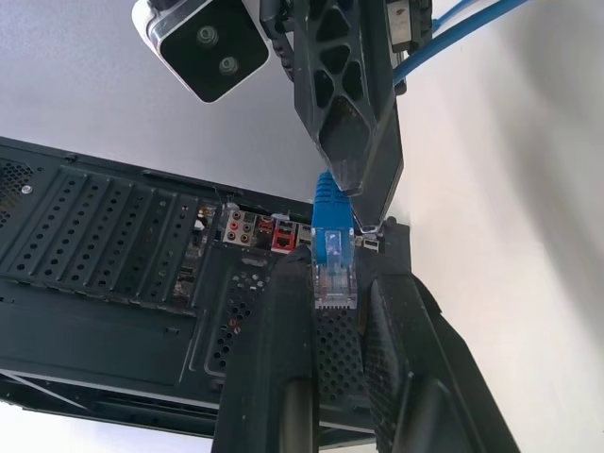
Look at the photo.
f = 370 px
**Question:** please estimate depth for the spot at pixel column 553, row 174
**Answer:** Its depth is about 19.1 cm.

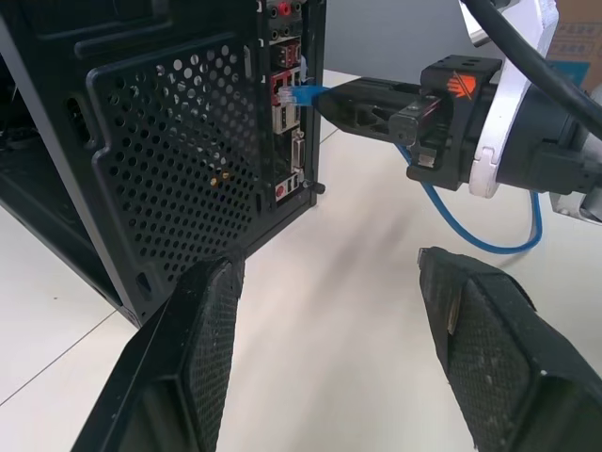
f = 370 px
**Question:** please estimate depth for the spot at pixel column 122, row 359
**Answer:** Its depth is about 6.3 cm.

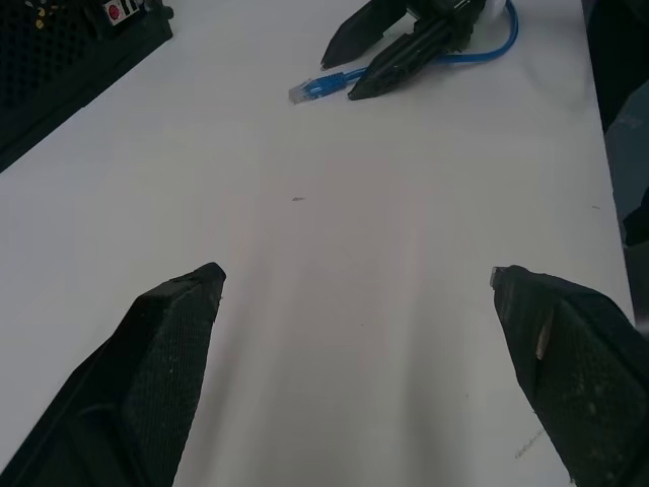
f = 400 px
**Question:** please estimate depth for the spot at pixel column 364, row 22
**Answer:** Its depth is about 28.1 cm.

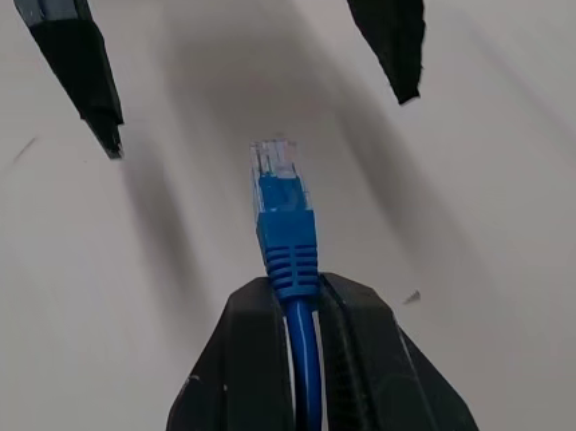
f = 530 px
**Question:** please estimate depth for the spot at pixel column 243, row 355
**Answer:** Its depth is about 6.8 cm.

